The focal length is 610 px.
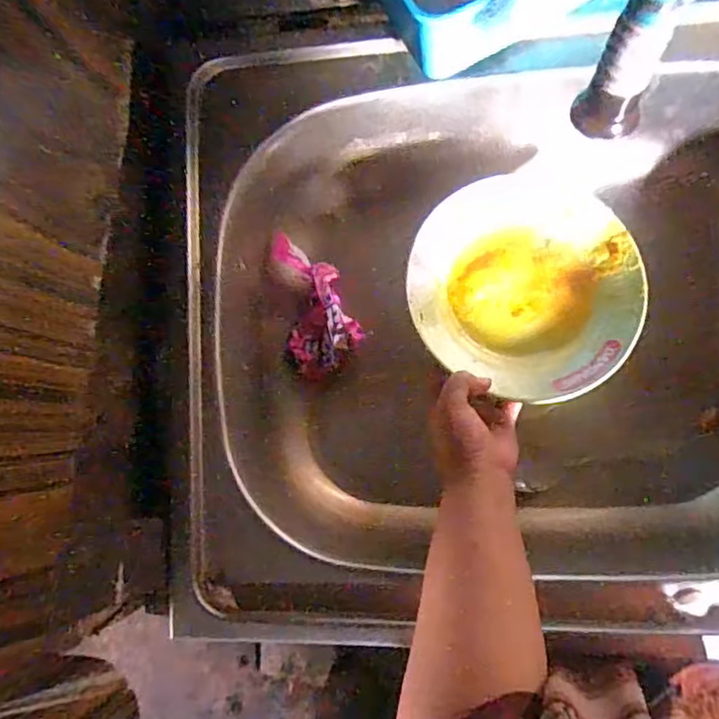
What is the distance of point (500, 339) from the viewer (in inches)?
21.22

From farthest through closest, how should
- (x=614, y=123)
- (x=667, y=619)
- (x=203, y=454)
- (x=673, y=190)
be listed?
(x=673, y=190), (x=203, y=454), (x=667, y=619), (x=614, y=123)

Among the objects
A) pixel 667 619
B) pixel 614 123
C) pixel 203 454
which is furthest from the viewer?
pixel 203 454

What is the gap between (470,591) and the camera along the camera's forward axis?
42.9 centimetres

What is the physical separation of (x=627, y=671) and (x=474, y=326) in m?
0.29

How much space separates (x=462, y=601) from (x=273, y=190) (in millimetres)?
392

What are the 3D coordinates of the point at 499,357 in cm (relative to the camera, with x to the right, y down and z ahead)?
(12.2, -0.2, 53.0)

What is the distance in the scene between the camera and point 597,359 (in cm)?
51.5

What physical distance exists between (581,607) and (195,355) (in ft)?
1.19

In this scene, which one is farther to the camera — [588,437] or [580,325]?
[588,437]

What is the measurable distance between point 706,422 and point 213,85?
0.54 m

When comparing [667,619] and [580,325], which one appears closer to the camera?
[667,619]

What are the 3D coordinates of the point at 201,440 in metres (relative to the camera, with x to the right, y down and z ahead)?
(-0.133, 0.068, 0.510)

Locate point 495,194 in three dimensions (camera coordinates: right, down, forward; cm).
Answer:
(14.0, -17.0, 62.5)

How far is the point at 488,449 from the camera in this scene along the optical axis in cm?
48.1

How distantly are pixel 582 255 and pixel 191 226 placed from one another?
34.5 centimetres

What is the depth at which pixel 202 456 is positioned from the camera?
1.665ft

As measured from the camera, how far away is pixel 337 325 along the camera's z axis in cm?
61.9

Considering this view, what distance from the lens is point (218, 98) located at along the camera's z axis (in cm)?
51.0

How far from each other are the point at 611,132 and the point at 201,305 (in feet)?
1.10

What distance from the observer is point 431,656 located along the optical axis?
0.41 metres

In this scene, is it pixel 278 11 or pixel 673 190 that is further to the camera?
pixel 673 190

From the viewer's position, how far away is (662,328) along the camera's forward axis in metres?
0.61
